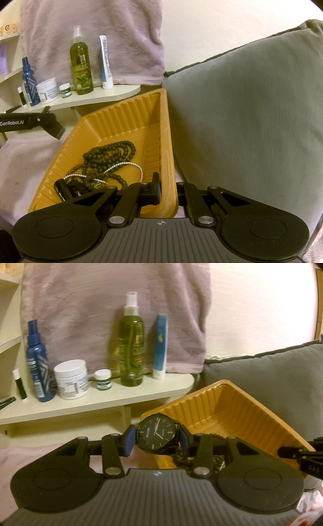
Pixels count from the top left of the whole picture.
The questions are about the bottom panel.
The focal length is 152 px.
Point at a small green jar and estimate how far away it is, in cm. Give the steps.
Location: (103, 380)
Edges: (102, 369), (103, 391)
Apparent size = sqrt((103 - 102)^2 + (391 - 369)^2) = 22 px
Actual size: about 4.1 cm
Distance = focal length * actual size / apparent size = 152 * 4.1 / 22 = 28.3 cm
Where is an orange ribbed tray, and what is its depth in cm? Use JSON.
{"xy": [238, 408], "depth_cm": 27.5}
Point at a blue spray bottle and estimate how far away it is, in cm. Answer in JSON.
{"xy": [38, 368], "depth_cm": 19.6}
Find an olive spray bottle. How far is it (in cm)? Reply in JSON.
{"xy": [132, 348], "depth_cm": 25.8}
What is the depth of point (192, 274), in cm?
25.8
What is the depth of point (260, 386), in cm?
26.3
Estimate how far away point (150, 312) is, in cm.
27.6
